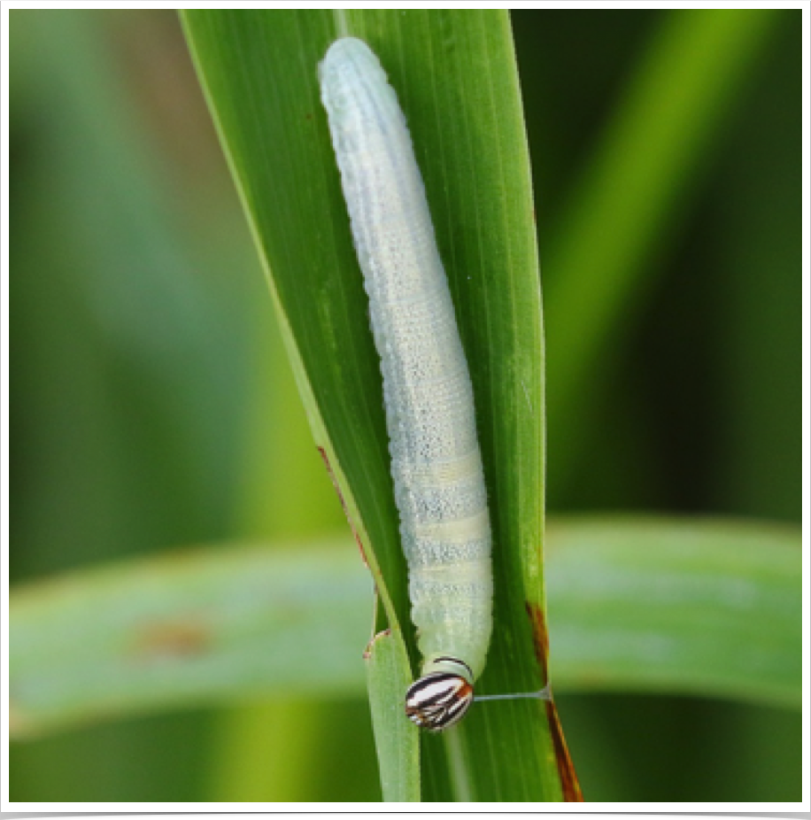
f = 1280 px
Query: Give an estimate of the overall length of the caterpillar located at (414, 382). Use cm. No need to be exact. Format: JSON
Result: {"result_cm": 4}
